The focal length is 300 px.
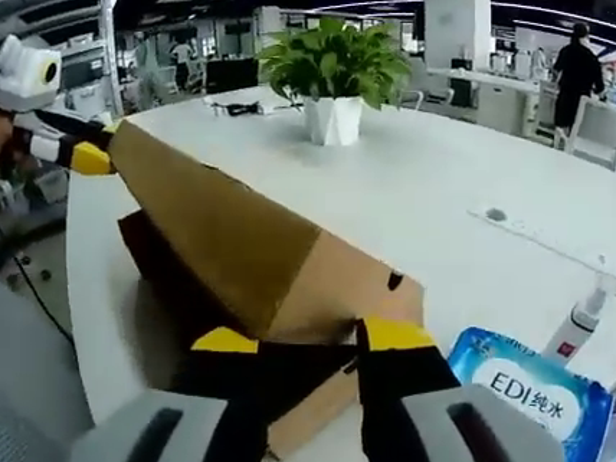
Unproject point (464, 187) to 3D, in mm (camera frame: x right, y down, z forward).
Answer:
(302, -76, 527)

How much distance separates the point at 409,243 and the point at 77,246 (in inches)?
20.98

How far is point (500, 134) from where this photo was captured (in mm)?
816

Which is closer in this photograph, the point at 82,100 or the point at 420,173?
the point at 420,173

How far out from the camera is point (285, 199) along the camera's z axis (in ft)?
1.716

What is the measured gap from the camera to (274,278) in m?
0.093

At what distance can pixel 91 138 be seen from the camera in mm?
279

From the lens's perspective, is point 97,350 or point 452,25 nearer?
point 97,350

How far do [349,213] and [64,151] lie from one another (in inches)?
15.73

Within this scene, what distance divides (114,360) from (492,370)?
355 millimetres

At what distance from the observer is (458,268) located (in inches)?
13.92

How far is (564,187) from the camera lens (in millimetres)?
501

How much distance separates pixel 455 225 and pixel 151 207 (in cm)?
42.1

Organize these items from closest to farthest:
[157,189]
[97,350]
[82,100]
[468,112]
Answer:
[157,189]
[97,350]
[82,100]
[468,112]

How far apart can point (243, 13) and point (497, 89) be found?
5714 mm

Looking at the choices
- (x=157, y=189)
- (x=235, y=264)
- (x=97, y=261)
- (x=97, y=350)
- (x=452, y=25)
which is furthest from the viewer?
(x=452, y=25)

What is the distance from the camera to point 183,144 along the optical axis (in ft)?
2.694

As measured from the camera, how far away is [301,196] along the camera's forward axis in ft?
1.743

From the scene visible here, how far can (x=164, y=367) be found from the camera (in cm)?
25.4

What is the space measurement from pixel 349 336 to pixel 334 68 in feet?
1.949

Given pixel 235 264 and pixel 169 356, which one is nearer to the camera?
pixel 235 264

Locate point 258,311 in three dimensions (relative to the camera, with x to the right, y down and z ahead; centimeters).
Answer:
(-1.5, 2.5, 9.1)

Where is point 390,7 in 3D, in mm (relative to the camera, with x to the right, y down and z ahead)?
(1695, -4448, 4742)
